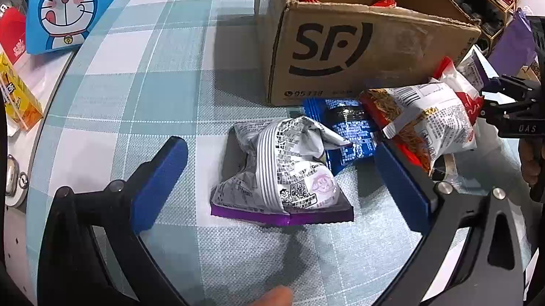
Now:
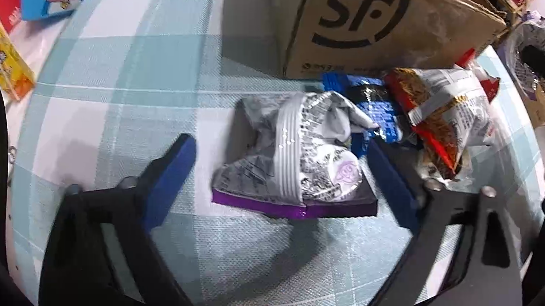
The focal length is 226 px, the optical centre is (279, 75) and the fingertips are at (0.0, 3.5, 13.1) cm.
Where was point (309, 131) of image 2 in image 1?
[285, 150]
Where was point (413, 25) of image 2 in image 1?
[381, 48]
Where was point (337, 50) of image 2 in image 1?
[312, 77]
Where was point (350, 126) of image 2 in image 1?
[323, 144]
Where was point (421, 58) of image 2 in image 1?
[395, 76]
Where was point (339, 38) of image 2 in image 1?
[312, 67]
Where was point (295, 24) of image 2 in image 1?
[273, 59]
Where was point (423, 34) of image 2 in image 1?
[392, 55]
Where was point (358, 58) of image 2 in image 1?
[334, 83]
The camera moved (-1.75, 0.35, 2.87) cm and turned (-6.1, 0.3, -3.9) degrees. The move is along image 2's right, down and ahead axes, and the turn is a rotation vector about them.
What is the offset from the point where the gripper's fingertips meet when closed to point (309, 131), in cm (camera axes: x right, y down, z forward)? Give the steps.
Match in image 1: (285, 150)
Lens distortion: small
With the camera's turn undone = (285, 150) rotated by (6.1, -0.3, 3.9) degrees = (279, 124)
Parallax in x = 279 − 309 = -30 px
Pixels from centre = 279 − 279 = 0 px
Depth = (focal length × move right − pixels from centre × move ahead) ÷ parallax = (226 × (-1.75) − 0 × 2.87) ÷ (-30) = (-395.5 − 0) ÷ (-30) = -395.5 ÷ (-30) = 13.2 cm
Right of the camera = (x − centre x) × depth ÷ focal length = (309 − 279) × 13.2 ÷ 226 = 1.8 cm
Down from the camera = (y − centre y) × depth ÷ focal length = (131 − 75) × 13.2 ÷ 226 = 3.3 cm
From the fingertips = (right, down, depth) − fingertips = (1.8, 3.3, 13.2) − (0.0, 3.5, 13.1) = (1.8, -0.2, 0.1) cm
Between the fingers? yes
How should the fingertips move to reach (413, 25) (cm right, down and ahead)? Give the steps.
Match in image 1: (381, 48)
Lens distortion: too large to triangulate
Estimated depth ≈ 16.7 cm
Right of the camera ≈ 11.6 cm
Down from the camera ≈ -4.3 cm
From the fingertips = (right, down, depth) − fingertips = (11.6, -4.3, 16.7) − (0.0, 3.5, 13.1) = (11.6, -7.8, 3.6) cm
Between the fingers? no
